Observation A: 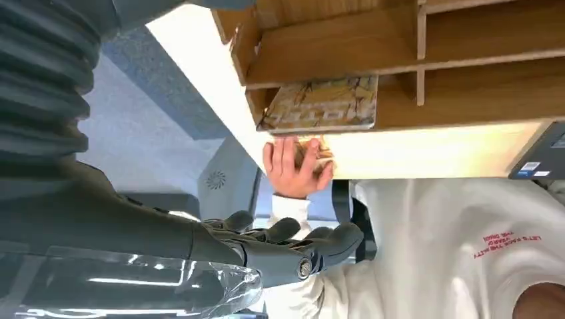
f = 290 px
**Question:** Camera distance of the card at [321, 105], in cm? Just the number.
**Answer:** 14.3

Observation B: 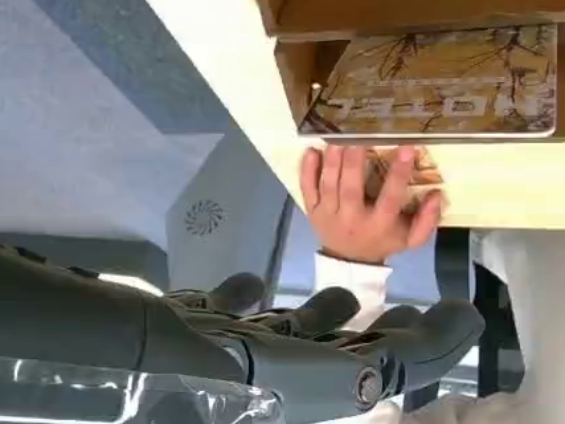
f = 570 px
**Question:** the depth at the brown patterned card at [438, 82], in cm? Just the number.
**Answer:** 13.1

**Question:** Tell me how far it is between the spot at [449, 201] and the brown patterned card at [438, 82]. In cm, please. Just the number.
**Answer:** 38.7

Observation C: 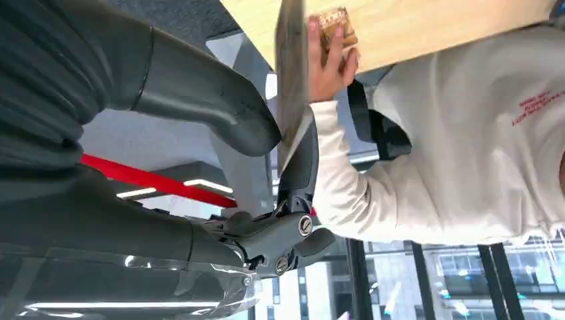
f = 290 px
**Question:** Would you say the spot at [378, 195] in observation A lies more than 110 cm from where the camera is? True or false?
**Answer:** False

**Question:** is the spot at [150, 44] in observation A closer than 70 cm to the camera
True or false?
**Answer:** False

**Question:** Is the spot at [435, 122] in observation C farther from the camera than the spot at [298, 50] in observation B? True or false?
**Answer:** True

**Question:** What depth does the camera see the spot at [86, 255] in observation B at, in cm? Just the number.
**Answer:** 292.1

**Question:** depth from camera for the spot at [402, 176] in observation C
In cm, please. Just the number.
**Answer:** 61.8

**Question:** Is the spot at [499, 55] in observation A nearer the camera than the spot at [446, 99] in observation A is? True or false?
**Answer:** True

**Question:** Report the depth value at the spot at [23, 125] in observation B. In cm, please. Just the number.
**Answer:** 204.1

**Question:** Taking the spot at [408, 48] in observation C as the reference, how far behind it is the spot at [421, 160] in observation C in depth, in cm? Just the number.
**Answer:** 14.5

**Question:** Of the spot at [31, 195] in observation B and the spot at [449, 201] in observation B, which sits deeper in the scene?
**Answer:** spot at [31, 195] in observation B

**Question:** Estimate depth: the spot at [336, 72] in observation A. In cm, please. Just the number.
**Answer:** 16.1

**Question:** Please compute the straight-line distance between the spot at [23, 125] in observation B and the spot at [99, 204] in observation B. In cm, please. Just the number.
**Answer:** 59.0

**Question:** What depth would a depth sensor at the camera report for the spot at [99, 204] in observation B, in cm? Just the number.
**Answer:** 255.5

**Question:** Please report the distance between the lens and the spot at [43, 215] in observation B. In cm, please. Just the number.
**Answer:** 281.5

